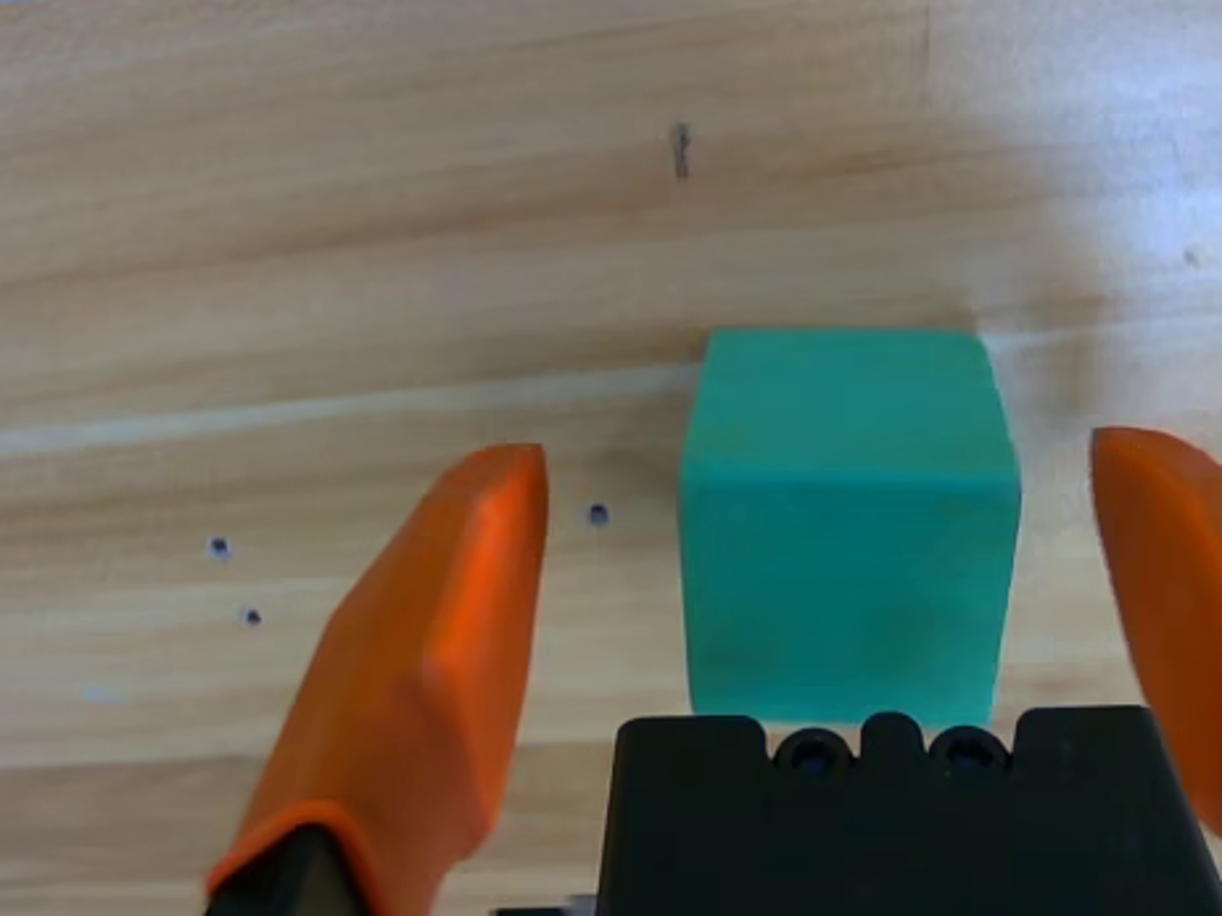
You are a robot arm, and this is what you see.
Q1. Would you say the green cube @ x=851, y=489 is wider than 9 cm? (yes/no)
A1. No.

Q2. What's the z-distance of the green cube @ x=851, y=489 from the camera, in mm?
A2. The depth is 121 mm.

